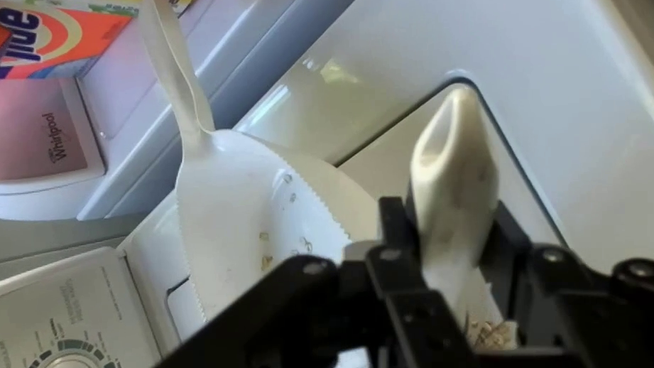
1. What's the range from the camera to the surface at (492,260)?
15.3 cm.
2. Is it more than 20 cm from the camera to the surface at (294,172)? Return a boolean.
True
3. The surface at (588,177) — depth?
27.1 cm.
